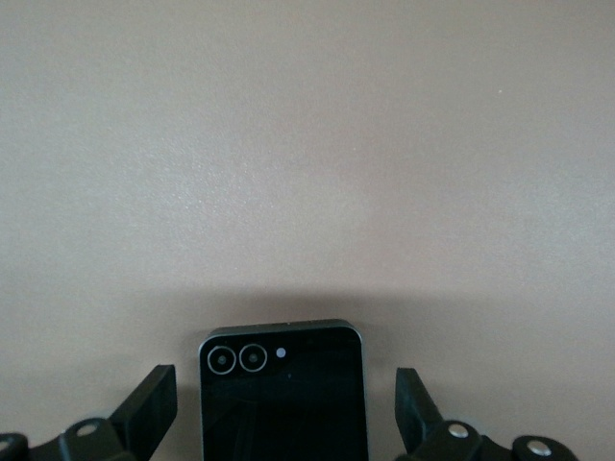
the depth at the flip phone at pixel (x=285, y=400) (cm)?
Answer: roughly 15.3cm
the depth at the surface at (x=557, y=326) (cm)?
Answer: roughly 19.2cm
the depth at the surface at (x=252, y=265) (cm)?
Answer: roughly 17.9cm
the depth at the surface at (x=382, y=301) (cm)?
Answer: roughly 18.4cm
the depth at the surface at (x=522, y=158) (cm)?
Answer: roughly 19.3cm
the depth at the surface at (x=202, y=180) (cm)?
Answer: roughly 17.8cm
